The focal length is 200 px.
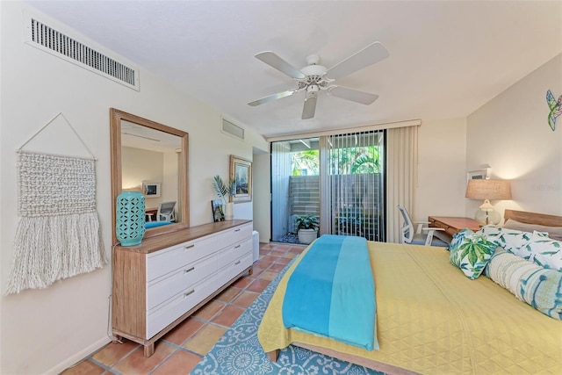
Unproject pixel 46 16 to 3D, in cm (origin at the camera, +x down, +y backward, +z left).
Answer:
(-118, -137, 161)

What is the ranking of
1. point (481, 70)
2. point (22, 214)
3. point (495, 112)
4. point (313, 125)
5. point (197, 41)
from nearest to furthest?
point (22, 214), point (197, 41), point (481, 70), point (495, 112), point (313, 125)

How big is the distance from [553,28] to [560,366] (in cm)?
225

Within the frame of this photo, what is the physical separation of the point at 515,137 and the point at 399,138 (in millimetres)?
1540

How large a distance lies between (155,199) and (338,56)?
2.31 m

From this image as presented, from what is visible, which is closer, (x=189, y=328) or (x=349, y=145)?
(x=189, y=328)

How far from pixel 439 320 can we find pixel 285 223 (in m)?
4.22

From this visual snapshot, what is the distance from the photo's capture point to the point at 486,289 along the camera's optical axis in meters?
1.37

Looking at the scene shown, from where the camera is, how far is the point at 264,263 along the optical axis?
3.44 meters

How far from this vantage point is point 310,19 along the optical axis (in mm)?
1409

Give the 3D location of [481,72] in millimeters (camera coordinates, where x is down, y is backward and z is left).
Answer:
(-1205, -2080, -2102)

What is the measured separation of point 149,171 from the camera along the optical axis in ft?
6.82

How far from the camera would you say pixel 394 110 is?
3094mm

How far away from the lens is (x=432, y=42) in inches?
64.6

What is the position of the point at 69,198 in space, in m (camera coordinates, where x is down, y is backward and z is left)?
(0.08, -1.46, 1.55)

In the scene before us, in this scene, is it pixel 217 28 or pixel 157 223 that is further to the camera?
pixel 157 223

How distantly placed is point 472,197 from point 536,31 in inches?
70.3

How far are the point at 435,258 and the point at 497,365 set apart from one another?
1037 millimetres

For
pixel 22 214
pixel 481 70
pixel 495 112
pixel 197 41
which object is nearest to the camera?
pixel 22 214

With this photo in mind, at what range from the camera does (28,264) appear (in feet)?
4.11

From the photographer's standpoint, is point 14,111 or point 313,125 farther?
point 313,125

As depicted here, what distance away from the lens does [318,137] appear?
4.27m

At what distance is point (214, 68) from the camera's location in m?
2.01
